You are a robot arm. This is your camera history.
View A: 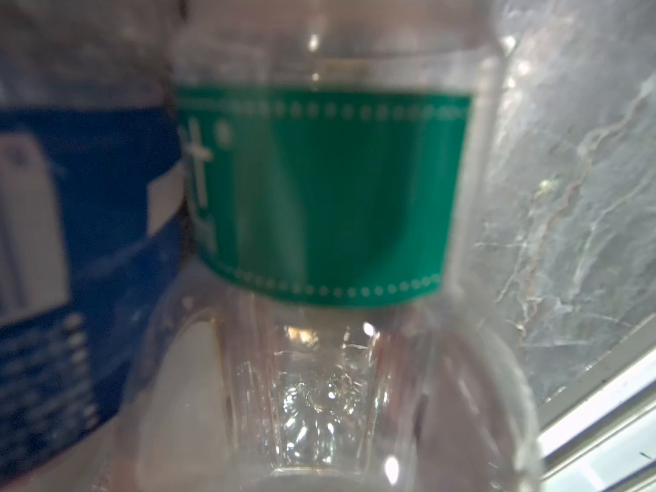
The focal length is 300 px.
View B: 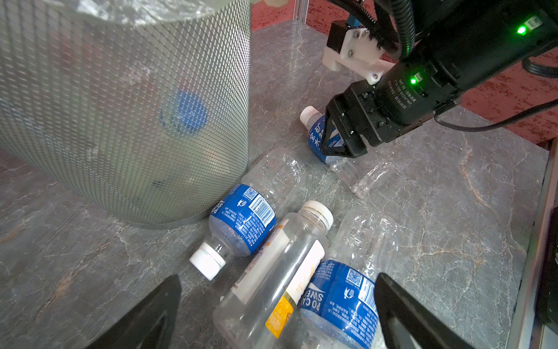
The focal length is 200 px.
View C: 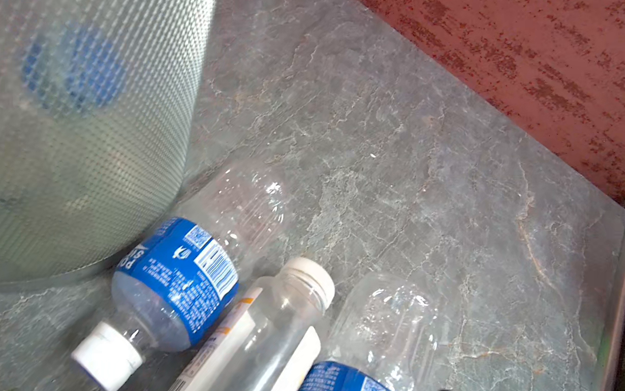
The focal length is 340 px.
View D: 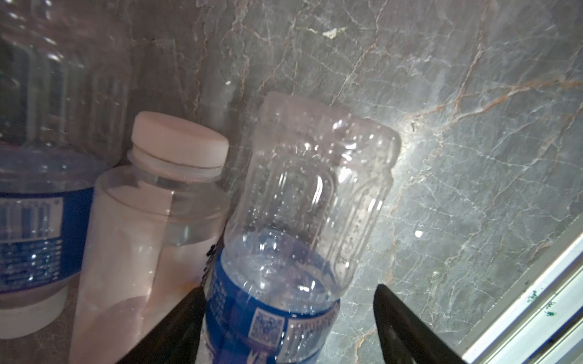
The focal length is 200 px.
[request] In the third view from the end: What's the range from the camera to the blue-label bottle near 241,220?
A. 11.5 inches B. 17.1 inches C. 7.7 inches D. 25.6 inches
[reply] C
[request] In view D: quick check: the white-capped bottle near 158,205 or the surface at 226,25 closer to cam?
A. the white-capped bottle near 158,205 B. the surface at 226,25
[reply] A
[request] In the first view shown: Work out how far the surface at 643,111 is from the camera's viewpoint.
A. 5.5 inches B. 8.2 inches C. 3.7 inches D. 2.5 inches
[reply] D
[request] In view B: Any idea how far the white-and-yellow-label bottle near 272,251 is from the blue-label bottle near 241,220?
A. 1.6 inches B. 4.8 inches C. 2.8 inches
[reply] A
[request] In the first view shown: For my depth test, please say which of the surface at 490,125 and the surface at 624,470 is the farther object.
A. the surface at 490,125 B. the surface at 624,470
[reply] B
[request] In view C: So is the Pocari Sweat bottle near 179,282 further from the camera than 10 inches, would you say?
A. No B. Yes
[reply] A
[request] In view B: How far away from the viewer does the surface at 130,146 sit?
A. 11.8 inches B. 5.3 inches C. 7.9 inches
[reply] B
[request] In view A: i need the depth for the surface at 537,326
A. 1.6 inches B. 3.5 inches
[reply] B
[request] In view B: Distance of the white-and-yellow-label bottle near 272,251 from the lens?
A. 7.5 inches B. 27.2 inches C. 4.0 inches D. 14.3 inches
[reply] A
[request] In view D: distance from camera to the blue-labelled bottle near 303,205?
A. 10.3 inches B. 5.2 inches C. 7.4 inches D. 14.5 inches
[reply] B
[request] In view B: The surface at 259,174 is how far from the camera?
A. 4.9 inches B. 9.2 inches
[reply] B
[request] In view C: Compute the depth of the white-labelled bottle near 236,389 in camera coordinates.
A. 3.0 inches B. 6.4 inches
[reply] B
